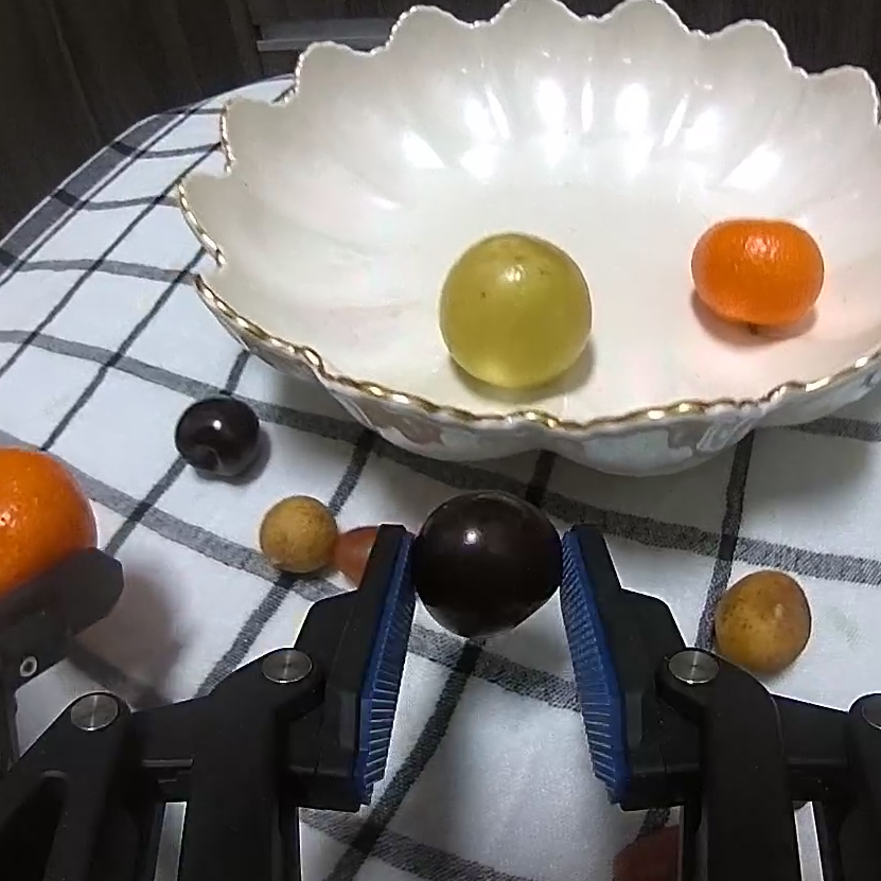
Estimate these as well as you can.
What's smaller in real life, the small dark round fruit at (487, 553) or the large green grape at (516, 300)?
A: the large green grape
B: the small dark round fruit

B: the small dark round fruit

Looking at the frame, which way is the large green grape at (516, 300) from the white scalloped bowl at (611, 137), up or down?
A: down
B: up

A: down

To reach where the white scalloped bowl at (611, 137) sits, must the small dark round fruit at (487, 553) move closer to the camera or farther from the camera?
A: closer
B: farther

B: farther

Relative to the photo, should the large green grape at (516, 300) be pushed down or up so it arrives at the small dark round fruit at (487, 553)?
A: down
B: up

A: down

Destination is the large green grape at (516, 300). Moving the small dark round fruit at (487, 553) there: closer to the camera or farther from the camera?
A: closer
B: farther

B: farther

